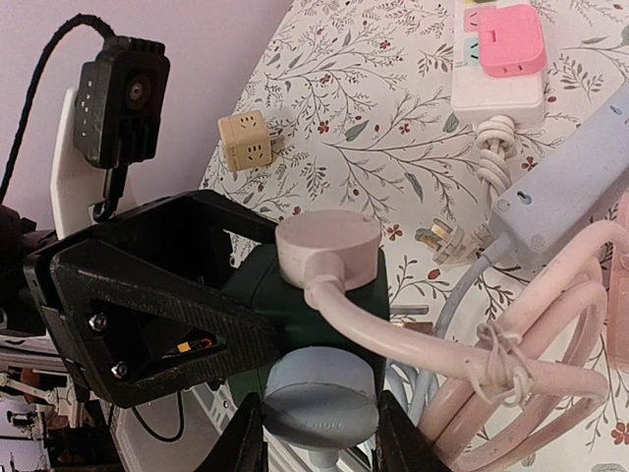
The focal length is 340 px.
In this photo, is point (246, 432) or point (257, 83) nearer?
point (246, 432)

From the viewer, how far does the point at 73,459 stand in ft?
7.602

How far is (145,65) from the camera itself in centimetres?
11.3

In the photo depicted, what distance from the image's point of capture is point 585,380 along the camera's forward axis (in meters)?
0.062

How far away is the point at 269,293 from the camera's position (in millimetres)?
104

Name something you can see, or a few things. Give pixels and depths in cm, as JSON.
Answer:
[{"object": "blue-grey plug", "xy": [320, 401], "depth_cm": 8.2}]

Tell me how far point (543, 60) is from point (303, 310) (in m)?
0.251

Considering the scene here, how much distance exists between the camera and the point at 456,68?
0.250 metres

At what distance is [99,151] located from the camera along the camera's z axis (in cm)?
11.0

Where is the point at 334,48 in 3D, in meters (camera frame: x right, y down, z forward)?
(0.025, -0.251, 0.406)

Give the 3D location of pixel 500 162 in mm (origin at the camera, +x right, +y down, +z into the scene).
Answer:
(135, -53, 217)

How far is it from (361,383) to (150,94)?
135mm

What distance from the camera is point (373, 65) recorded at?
13.92 inches

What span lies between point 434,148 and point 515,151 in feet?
0.248

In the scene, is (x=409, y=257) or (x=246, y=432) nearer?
(x=246, y=432)

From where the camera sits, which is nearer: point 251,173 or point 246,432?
point 246,432

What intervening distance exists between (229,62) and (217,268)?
0.505 m

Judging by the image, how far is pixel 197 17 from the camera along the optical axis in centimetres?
46.4
